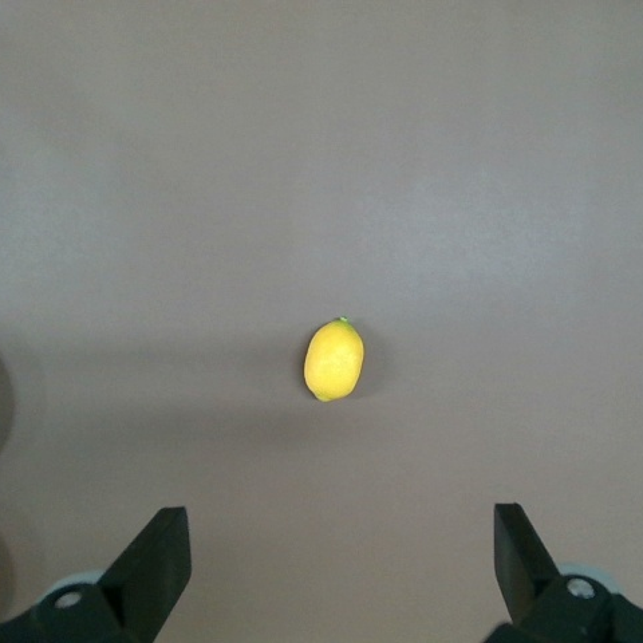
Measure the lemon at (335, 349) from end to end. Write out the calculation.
True size ≈ 9.0 cm
Edges: (326, 400), (342, 317)
Apparent size = √((342 − 326)² + (400 − 317)²) = 85 px
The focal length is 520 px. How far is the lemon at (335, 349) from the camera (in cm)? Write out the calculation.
Distance = focal length × true size ÷ apparent size = 520 × 9.0 ÷ 85 = 55.1 cm
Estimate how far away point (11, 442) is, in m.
0.598
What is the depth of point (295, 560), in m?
0.613
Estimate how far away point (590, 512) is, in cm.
61.3
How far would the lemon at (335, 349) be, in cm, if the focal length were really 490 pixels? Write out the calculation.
Distance = focal length × true size ÷ apparent size = 490 × 9.0 ÷ 85 = 51.9 cm
